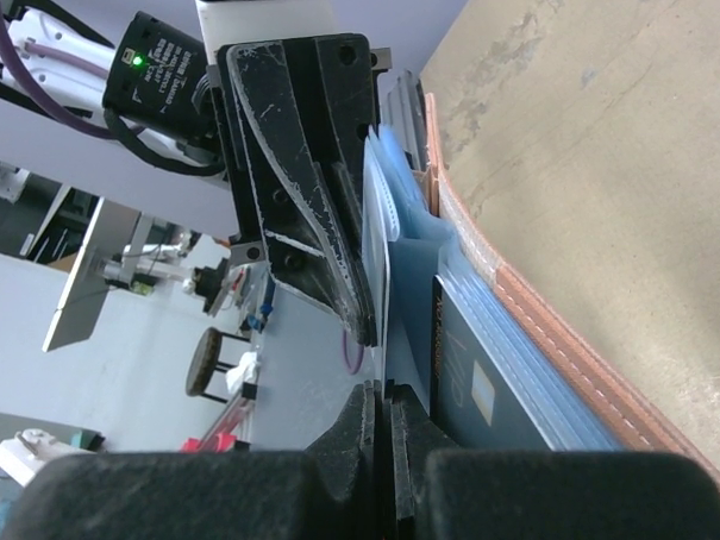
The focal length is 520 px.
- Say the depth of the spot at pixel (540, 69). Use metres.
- 0.463 metres.
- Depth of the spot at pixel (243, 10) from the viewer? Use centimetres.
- 21.5 centimetres.
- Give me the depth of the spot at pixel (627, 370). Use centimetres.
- 28.2 centimetres.
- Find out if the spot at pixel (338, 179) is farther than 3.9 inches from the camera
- Yes.
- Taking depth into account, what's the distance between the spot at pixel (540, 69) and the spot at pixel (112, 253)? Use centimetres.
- 121.3 centimetres.
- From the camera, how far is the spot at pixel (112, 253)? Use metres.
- 1.364 metres.
